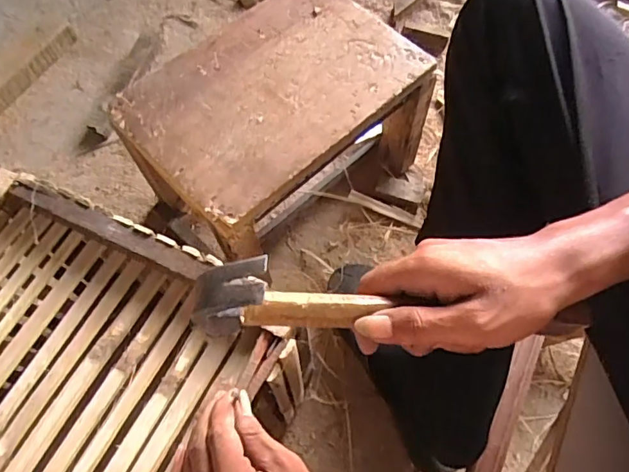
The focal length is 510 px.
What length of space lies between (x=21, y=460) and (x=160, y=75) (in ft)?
1.363

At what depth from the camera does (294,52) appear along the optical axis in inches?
23.97

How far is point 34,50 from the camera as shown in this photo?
2.875 ft

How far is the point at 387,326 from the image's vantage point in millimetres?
296

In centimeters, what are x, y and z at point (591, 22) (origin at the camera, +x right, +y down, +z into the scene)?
(23.9, -18.4, 43.2)

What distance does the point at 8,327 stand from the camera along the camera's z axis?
17.94 inches

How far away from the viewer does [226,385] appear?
43.1cm

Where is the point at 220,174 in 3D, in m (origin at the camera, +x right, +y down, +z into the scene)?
(-0.098, -0.065, 0.542)

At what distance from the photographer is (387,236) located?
736 mm

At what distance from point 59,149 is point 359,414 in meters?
0.620

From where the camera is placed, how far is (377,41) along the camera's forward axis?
0.609 meters

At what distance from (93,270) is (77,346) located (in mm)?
78

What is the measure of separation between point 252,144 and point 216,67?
0.121 meters

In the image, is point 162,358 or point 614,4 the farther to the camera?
point 614,4

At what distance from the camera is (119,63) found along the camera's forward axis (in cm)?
89.7

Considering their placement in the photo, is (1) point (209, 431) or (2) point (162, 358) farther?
(2) point (162, 358)

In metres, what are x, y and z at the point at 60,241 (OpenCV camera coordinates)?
(-0.240, 0.005, 0.492)

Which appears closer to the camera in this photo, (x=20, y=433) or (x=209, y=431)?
(x=209, y=431)

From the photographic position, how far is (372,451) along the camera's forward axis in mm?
637

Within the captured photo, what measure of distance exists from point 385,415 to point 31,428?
400 millimetres

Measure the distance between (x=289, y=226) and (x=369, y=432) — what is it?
0.303m

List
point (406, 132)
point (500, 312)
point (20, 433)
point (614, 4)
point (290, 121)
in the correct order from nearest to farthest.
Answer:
point (500, 312)
point (20, 433)
point (290, 121)
point (406, 132)
point (614, 4)

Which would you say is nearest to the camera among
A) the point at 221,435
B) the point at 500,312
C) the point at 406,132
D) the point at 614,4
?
the point at 500,312
